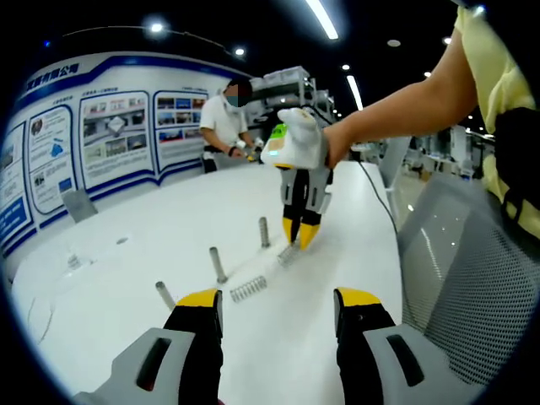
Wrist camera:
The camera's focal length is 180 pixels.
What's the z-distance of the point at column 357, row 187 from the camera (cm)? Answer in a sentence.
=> I'd say 65.8 cm.
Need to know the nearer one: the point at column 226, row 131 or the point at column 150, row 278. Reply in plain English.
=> The point at column 150, row 278, by the look of it.
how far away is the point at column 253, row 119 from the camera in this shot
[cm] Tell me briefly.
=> Approximately 233.6 cm.
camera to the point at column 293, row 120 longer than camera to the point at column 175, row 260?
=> no
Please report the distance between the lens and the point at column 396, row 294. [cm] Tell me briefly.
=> Roughly 17.9 cm from the viewpoint.
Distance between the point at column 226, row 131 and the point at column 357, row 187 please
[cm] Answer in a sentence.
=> That's roughly 116.2 cm.
